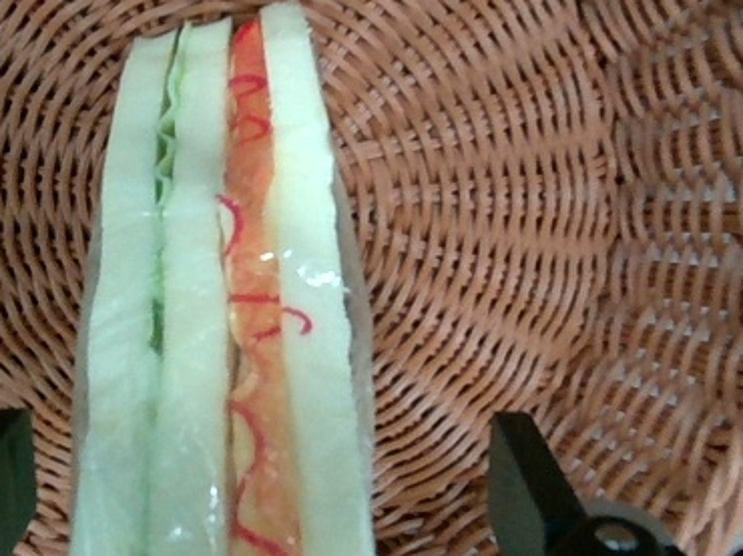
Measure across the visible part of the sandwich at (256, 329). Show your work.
Real span ≈ 5.5 cm
Opposite edges: (83, 329), (366, 329)
Apparent span = 366 - 83 = 283 px
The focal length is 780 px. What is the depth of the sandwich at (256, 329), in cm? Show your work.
Distance from the camera = focal length * real span / apparent span = 780 * 5.5 / 283 = 15.2 cm
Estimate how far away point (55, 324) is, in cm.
22.2
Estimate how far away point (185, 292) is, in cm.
14.9
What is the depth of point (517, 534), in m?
0.13
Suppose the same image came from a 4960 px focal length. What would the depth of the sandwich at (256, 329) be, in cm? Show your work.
Distance from the camera = focal length * real span / apparent span = 4960 * 5.5 / 283 = 96.4 cm
